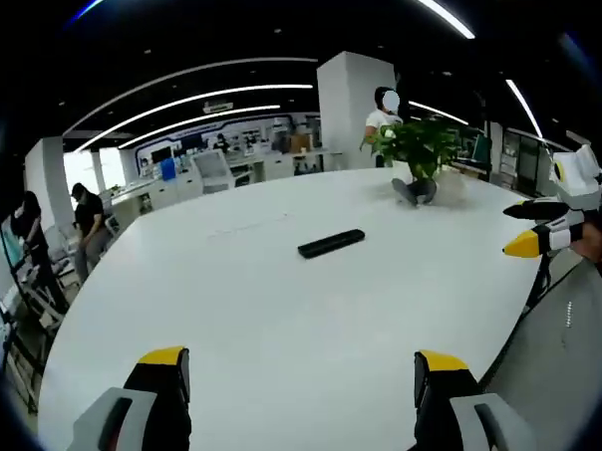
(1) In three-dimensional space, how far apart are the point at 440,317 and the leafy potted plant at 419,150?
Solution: about 0.589 m
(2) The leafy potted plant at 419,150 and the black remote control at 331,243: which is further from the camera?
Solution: the leafy potted plant
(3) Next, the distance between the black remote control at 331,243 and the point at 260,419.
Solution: about 0.343 m
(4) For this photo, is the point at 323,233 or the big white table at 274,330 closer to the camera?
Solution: the big white table at 274,330
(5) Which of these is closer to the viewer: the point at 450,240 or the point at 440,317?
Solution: the point at 440,317
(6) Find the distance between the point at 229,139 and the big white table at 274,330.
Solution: about 5.345 m
